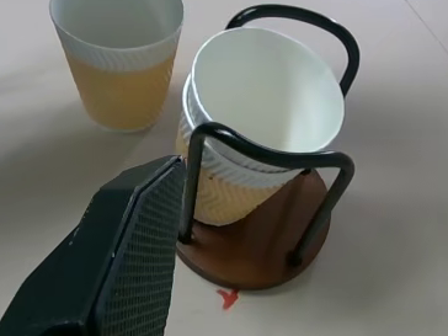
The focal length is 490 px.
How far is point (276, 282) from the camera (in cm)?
27.6
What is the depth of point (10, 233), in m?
0.269
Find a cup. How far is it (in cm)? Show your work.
Position in the image: (115, 15)
Edge pixels: (69, 66), (181, 26)
Size in pixels = √((181 - 69)² + (66 - 26)²) = 119 px
Real size ≈ 6.7 cm
Depth = focal length × real size / size in pixels = 490 × 6.7 / 119 = 27.6 cm
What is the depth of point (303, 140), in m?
0.239
